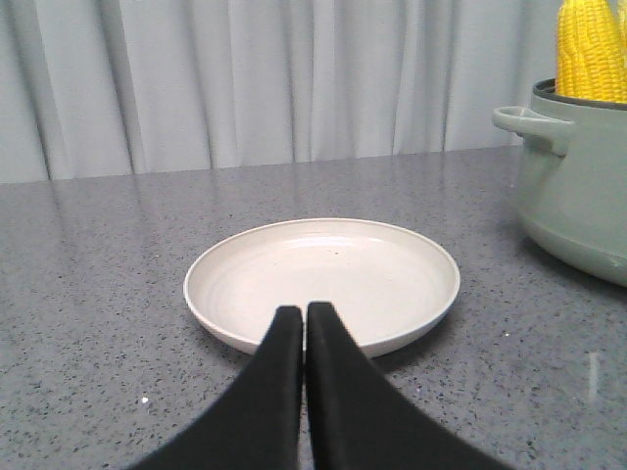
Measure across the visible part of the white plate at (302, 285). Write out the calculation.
Physical span ≈ 18.7 cm
Endpoints: (184, 283), (457, 289)
Apparent span = √((457 − 184)² + (289 − 283)²) = 273 px
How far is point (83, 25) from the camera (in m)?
0.672
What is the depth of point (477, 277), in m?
0.391
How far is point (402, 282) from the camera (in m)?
0.373
